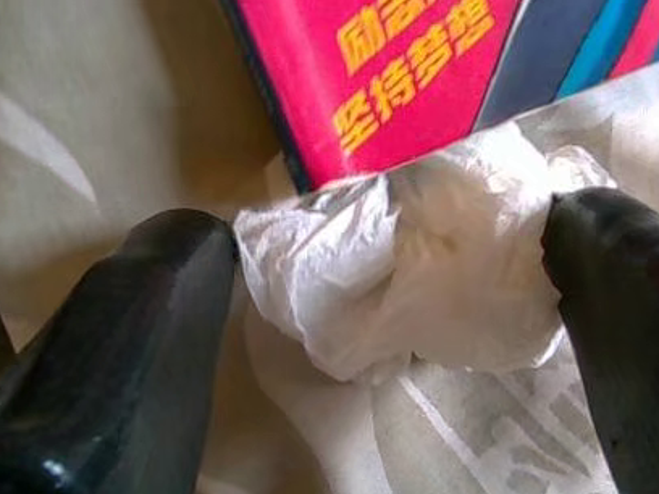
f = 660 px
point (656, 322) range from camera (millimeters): 65
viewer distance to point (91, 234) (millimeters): 114
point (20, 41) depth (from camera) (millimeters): 103
